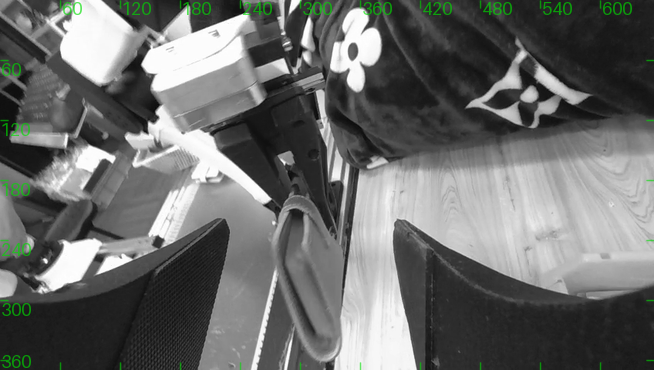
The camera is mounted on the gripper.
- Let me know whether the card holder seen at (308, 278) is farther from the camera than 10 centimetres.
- yes
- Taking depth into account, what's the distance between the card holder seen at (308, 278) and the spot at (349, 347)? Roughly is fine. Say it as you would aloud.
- thirty-four centimetres
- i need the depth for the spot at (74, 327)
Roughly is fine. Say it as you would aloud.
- six centimetres
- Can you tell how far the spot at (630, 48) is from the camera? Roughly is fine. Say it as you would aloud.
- thirty-five centimetres
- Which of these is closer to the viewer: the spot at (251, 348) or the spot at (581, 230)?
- the spot at (581, 230)
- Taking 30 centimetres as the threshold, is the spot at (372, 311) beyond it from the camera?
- yes
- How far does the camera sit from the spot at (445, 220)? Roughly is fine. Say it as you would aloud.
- fifty centimetres
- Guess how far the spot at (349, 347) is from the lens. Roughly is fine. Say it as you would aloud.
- forty-six centimetres
